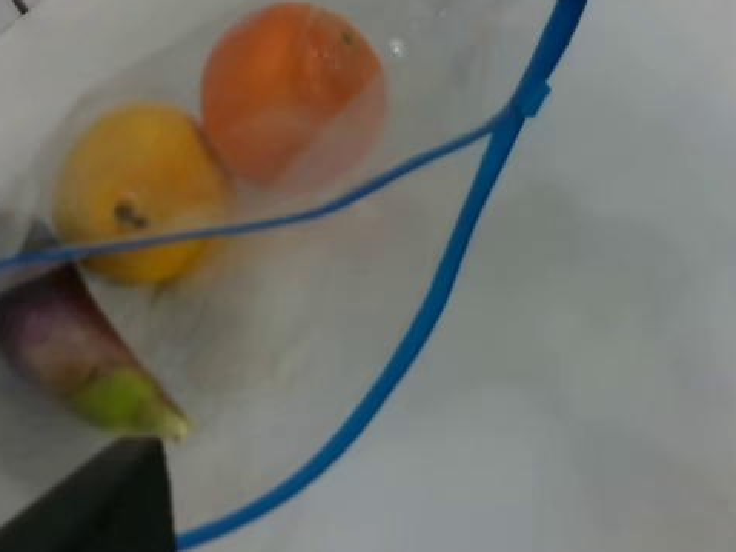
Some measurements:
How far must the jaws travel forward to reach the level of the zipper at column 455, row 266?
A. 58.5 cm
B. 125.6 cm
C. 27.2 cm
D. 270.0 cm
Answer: C
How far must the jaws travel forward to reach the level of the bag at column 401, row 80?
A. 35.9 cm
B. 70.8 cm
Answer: A
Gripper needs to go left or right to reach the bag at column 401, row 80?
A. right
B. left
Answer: B
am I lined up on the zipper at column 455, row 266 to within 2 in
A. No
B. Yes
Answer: A
